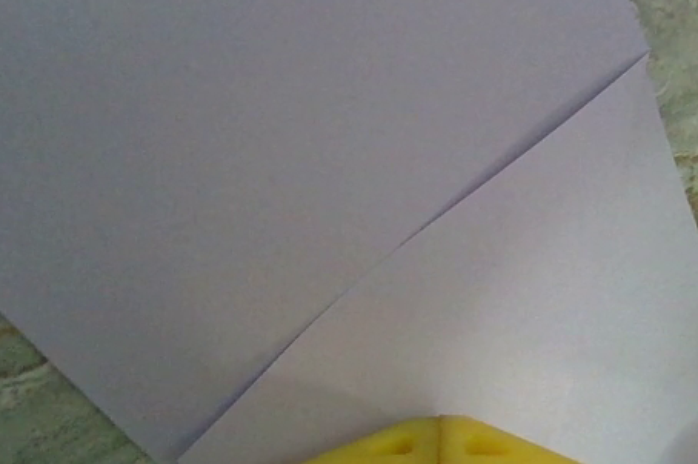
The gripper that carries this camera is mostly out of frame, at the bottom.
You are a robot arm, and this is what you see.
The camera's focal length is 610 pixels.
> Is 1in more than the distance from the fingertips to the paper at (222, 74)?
No.
